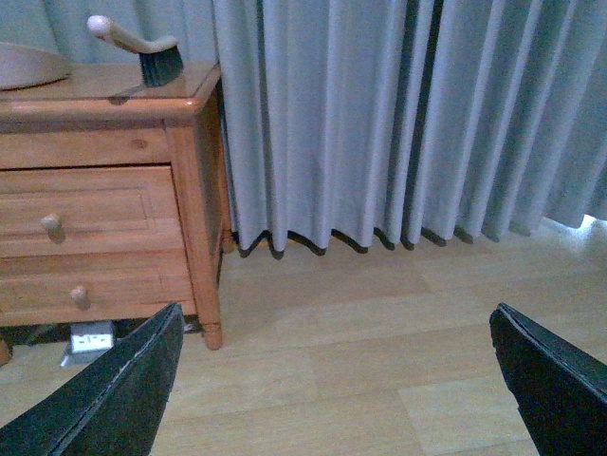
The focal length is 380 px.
Between the spot at 81,123 and the spot at 448,260, the one that comes first in depth is the spot at 81,123.
Between the spot at 293,325 and the spot at 228,245, the one that comes first in depth is the spot at 293,325.
Between the spot at 161,28 and the spot at 557,199, the one that comes first in depth is the spot at 161,28.
A string stretched from the spot at 161,28 to the spot at 228,245 would measure 56.8 cm.
